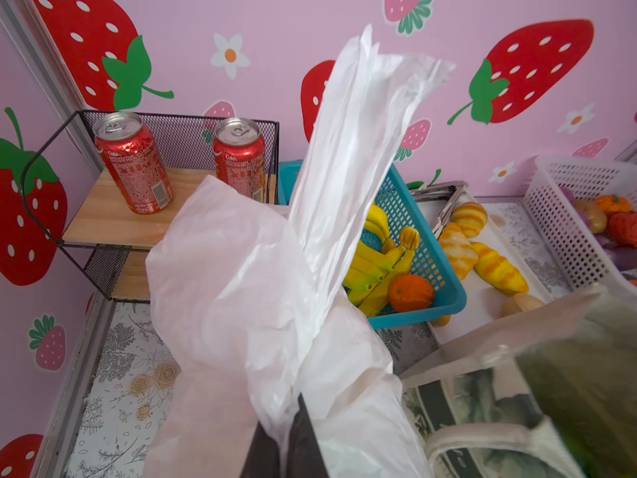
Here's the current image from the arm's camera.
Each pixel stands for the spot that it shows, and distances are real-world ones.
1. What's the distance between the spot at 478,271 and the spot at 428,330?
approximately 0.177 meters
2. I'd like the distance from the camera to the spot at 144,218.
approximately 0.355 meters
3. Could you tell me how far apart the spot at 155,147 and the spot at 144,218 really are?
approximately 0.100 meters
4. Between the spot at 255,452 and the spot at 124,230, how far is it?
approximately 0.383 meters
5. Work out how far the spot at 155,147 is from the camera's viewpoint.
approximately 0.315 meters
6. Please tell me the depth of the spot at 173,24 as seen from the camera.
approximately 0.392 meters
